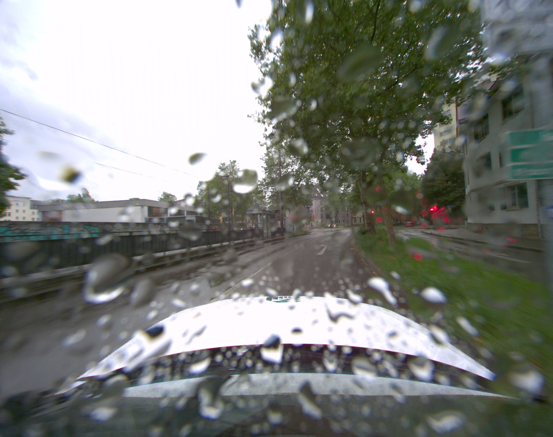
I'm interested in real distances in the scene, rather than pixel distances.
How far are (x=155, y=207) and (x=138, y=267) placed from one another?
2370 cm

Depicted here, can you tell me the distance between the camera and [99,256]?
6.17m

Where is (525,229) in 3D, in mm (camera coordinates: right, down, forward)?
(15384, 650, 12541)

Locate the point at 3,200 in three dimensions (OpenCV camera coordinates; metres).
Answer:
(-18.58, -1.23, 14.48)

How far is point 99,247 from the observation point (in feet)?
20.4

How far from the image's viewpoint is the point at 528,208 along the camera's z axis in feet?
40.3

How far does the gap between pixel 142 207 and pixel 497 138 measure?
97.0 feet

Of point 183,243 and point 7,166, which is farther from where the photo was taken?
point 7,166

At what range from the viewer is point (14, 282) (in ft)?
14.4

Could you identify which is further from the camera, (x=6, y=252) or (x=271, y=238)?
(x=271, y=238)

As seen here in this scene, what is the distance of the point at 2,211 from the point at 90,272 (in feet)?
62.2

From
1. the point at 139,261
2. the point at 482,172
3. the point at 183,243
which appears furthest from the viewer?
the point at 183,243

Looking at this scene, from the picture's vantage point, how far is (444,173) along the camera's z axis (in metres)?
2.86

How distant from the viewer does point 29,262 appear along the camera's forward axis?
15.5ft

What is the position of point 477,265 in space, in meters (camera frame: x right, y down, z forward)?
(4.43, 1.02, 4.49)

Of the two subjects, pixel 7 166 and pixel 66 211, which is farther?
pixel 66 211

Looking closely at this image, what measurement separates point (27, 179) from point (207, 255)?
18.5 metres

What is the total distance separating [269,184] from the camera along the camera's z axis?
30.5 m

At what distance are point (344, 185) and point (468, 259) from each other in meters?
32.4

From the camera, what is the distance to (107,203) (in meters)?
26.2

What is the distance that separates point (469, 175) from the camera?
2789 mm

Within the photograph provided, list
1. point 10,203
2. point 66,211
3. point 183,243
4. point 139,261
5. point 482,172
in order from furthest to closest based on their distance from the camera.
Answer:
point 66,211 → point 10,203 → point 183,243 → point 139,261 → point 482,172

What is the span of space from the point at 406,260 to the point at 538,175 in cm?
1326
